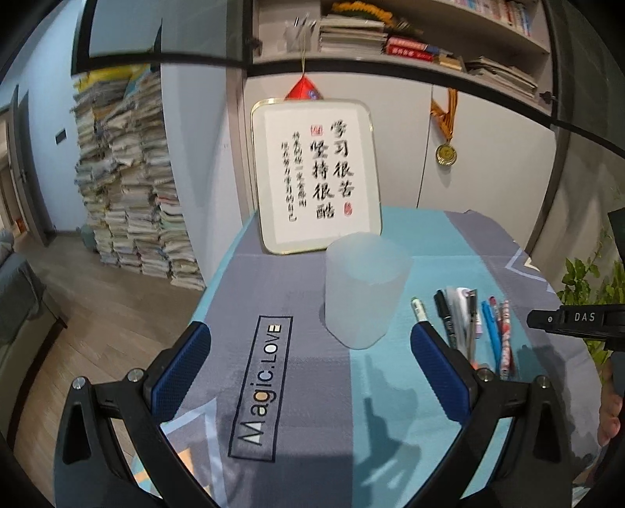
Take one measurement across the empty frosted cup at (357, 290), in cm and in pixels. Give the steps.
True size ≈ 11.2 cm
Endpoints: (339, 341), (377, 235)
Apparent size = sqrt((377 - 339)^2 + (341 - 235)^2) = 113 px
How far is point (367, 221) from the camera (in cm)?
36.9
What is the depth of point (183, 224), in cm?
85.3
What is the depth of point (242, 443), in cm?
14.4
